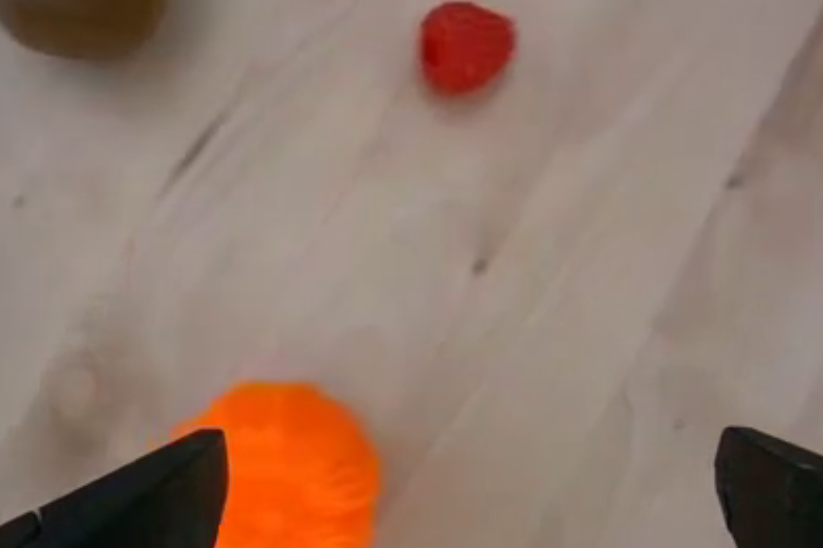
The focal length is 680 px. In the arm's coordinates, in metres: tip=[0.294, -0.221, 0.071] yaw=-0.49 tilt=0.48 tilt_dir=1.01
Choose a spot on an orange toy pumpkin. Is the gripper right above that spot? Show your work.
Orange toy pumpkin: pixel (305, 467)
Where the gripper would land: (419, 445)
Offset right in the picture ≈ -0.027 m
Offset up in the picture ≈ -0.004 m
Picture right, in the arm's axes = (cos(yaw), sin(yaw)) = (cos(-0.49), sin(-0.49)) = (0.882, -0.471)
Picture up, in the arm's axes = (-sin(yaw), cos(yaw)) = (0.471, 0.882)
Move = offset right · picture right + offset up · picture up = -0.027 · (0.882, -0.471) + (-0.004) · (0.471, 0.882) = (-0.026, 0.009) m
Goal = tip + move = (0.294, -0.221) + (-0.026, 0.009) = (0.268, -0.212) m
Distance to move = √((-0.026)² + 0.009²) = 0.028 m
Lined up (within 0.02 m)? 0.028 ≥ 0.02, so no
